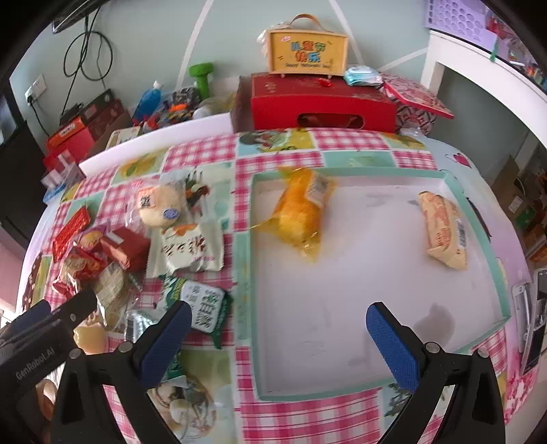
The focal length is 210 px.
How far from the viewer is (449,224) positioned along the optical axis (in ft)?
0.560

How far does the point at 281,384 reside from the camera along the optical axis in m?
0.150

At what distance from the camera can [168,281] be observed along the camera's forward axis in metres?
0.179

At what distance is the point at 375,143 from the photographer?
295mm

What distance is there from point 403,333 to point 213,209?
24.0cm

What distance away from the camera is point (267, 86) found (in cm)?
38.6

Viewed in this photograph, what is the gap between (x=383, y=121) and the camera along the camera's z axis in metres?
0.383

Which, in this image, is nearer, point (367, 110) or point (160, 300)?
point (160, 300)

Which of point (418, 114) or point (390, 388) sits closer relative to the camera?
point (390, 388)

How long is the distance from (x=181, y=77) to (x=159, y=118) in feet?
0.559

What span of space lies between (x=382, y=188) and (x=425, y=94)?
0.453 metres

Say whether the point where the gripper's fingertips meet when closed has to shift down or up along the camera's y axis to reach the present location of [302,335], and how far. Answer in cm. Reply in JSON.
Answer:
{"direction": "down", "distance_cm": 4.7}

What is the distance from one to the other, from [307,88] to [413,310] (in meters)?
0.462

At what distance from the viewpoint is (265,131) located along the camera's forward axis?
32.6 cm

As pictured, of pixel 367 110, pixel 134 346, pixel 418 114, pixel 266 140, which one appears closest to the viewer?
pixel 134 346

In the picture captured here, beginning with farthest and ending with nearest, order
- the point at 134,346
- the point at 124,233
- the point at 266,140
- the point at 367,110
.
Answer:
1. the point at 367,110
2. the point at 266,140
3. the point at 124,233
4. the point at 134,346

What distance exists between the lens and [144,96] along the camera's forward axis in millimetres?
410

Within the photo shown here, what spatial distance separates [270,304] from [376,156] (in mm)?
263

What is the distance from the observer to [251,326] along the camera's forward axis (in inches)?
6.28

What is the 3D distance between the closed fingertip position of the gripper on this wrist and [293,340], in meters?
0.067

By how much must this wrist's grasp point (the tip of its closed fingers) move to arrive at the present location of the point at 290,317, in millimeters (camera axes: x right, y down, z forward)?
(11, 33, 52)

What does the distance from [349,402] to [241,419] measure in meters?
0.097

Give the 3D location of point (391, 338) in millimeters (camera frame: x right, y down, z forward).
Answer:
(50, 43, 75)

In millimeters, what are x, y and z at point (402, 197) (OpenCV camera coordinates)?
(170, -58, 244)

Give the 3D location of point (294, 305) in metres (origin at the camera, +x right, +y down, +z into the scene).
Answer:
(0.016, 0.059, 0.187)

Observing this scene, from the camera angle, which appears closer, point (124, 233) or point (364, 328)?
point (364, 328)

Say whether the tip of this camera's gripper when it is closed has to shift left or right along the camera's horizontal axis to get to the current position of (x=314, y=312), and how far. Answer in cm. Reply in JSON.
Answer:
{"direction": "right", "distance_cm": 3.2}
